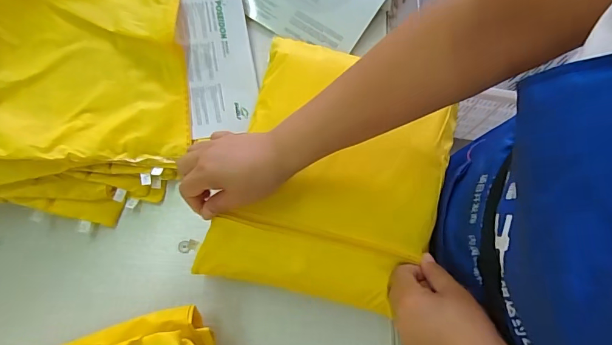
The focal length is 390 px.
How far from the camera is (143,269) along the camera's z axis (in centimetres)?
44.9

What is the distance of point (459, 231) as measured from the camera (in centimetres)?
38.7

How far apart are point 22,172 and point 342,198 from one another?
1.122 feet

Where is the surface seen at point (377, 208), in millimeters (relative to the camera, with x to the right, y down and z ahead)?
(72, 36, 396)

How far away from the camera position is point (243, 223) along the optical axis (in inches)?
16.03

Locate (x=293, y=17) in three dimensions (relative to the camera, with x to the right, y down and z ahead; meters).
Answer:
(-0.017, -0.216, 0.544)

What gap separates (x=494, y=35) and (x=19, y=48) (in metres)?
0.496

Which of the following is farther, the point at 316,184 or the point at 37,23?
the point at 37,23

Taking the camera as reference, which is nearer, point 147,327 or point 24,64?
point 147,327

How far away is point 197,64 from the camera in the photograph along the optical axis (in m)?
0.499

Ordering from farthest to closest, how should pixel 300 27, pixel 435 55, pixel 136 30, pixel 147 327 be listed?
pixel 300 27 > pixel 136 30 > pixel 147 327 > pixel 435 55

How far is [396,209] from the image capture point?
15.69 inches

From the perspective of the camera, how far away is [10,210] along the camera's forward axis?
0.460 metres

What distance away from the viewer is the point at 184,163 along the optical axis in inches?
15.58

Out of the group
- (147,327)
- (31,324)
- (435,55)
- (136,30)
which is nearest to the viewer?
(435,55)

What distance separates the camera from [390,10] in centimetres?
56.9

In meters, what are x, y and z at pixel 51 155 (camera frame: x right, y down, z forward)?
(-0.274, -0.019, 0.420)

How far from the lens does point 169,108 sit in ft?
1.563

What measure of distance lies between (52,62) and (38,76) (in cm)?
2.3

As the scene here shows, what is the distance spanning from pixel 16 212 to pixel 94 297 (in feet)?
0.469

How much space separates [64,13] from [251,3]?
232mm

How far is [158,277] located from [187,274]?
3.3cm

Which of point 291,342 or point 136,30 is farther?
point 136,30
